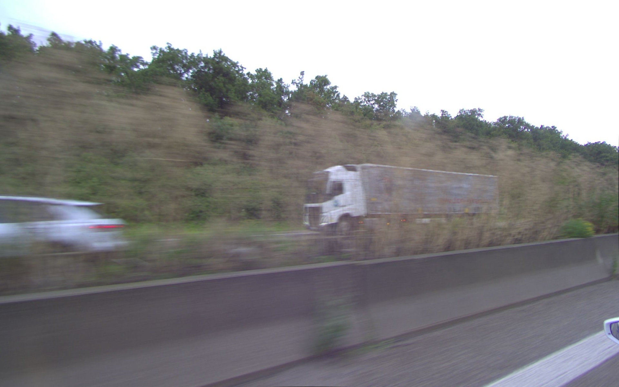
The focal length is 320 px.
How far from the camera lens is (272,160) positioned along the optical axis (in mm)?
3721

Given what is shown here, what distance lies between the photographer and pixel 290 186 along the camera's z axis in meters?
4.00

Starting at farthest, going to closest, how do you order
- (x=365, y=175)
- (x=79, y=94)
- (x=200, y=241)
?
(x=365, y=175) > (x=200, y=241) > (x=79, y=94)

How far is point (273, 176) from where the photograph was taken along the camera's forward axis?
3.75m

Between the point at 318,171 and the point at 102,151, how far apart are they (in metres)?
2.16

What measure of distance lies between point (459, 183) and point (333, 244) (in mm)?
2557

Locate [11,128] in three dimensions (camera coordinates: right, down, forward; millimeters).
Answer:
(-2737, -586, 2888)

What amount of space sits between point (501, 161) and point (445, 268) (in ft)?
10.5

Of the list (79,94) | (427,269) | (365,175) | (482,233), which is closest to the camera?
(79,94)

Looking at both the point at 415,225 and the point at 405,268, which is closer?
the point at 405,268

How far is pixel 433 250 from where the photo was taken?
4506mm

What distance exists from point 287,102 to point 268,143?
2.71 feet

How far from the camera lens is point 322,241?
437 cm

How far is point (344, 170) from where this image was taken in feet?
14.8

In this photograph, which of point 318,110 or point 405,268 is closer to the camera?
point 405,268

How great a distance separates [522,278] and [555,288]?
30.7 inches

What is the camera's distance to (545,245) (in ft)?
17.8

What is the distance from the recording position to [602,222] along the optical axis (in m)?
7.39

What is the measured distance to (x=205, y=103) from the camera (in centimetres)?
292

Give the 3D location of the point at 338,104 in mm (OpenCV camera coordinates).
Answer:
(386, -1260, 4566)

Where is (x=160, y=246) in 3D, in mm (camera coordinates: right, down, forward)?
(-1632, 521, 3425)

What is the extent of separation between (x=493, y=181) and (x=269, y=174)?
4.16 metres
